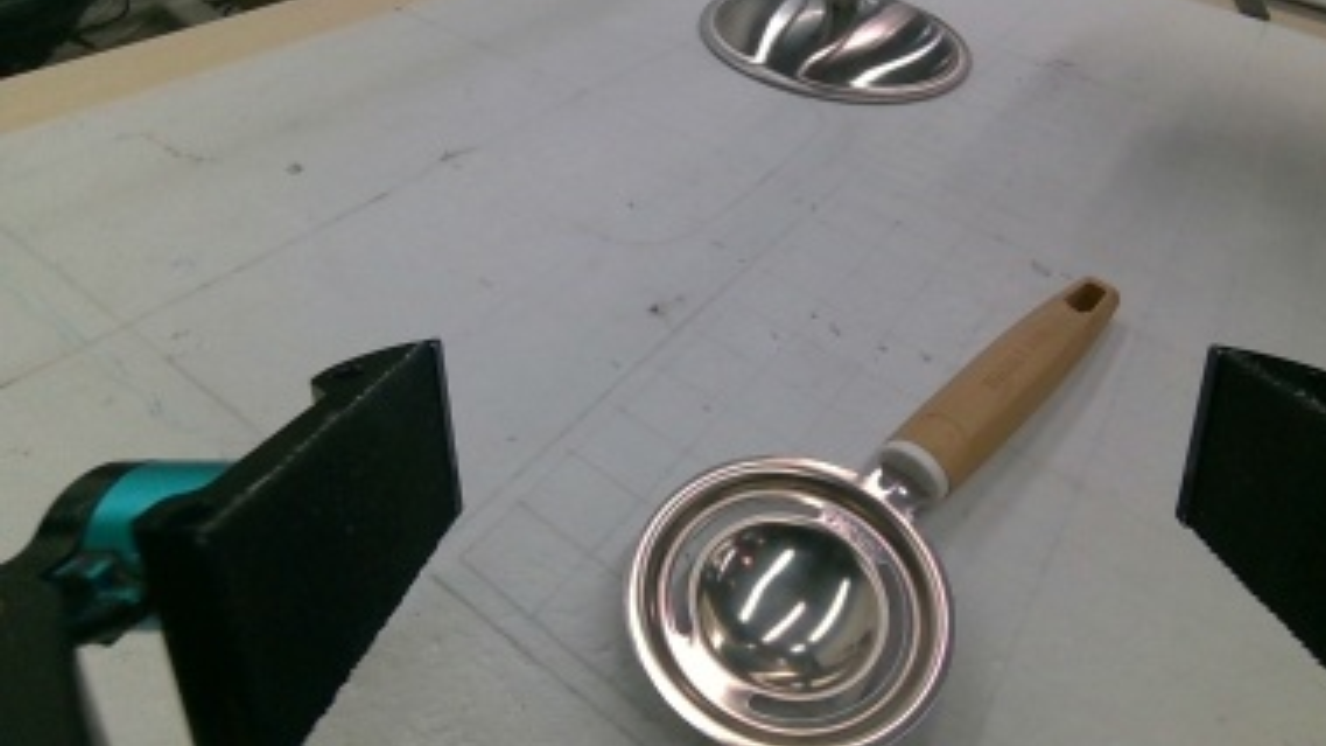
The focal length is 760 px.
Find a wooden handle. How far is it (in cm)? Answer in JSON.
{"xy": [967, 422], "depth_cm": 20.1}
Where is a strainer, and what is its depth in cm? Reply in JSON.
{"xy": [788, 604], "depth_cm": 17.5}
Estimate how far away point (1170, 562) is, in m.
0.198
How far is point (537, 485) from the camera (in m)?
0.194
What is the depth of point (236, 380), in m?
0.209
